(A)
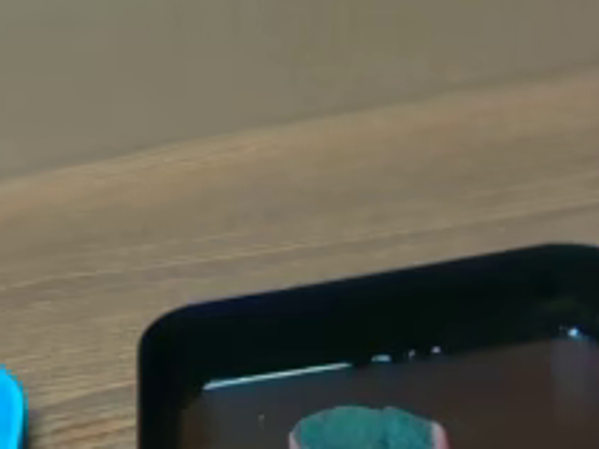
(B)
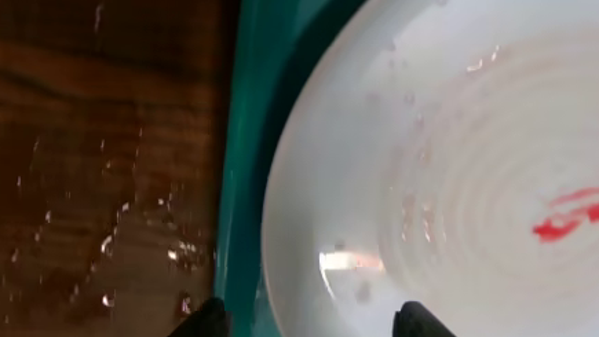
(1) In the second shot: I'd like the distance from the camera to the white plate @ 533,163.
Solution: 136mm
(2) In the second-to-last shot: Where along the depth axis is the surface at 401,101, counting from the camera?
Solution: 636mm
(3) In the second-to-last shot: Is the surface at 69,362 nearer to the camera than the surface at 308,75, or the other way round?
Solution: the surface at 69,362
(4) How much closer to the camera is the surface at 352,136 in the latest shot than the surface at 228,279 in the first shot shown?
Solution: 342mm
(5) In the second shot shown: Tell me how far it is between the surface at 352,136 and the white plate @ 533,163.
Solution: 59mm
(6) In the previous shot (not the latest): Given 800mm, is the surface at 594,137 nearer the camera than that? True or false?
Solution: true
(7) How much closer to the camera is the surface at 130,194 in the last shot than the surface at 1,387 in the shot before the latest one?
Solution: 249mm
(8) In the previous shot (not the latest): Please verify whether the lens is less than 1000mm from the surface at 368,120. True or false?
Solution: true
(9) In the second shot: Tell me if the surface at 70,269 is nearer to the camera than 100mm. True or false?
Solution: false
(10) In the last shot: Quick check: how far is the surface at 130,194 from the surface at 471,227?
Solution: 108mm
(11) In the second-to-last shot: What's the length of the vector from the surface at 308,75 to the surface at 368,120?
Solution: 49mm
